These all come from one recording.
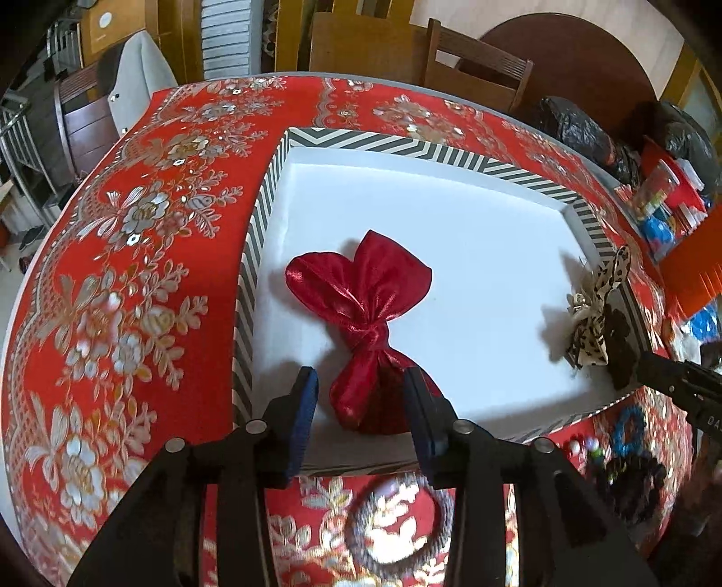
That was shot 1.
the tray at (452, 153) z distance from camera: 21 cm
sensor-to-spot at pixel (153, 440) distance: 10 cm
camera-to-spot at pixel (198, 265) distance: 16 cm
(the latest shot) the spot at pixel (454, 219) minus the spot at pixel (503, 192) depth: -3 cm
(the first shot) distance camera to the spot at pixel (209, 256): 16 cm
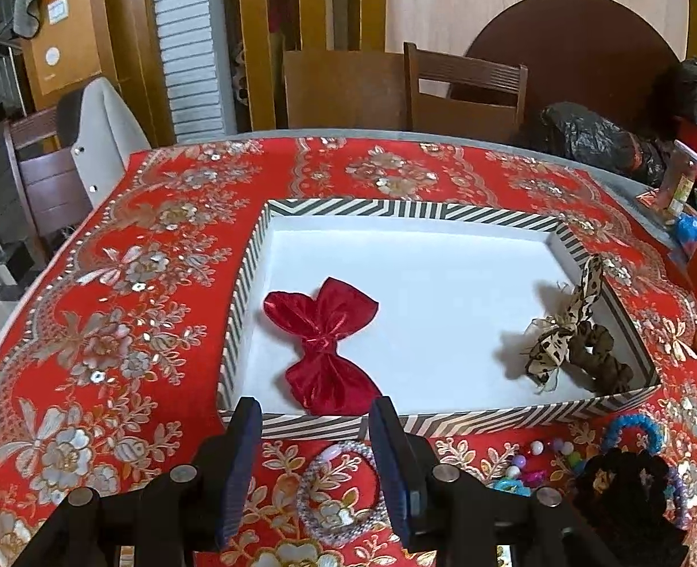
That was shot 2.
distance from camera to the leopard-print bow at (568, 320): 26 cm
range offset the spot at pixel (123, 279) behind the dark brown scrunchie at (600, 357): 8 cm
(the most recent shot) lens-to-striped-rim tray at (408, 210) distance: 35 cm
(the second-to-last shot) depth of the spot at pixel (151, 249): 16 cm
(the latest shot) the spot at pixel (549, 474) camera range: 18 cm
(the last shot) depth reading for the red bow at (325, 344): 23 cm
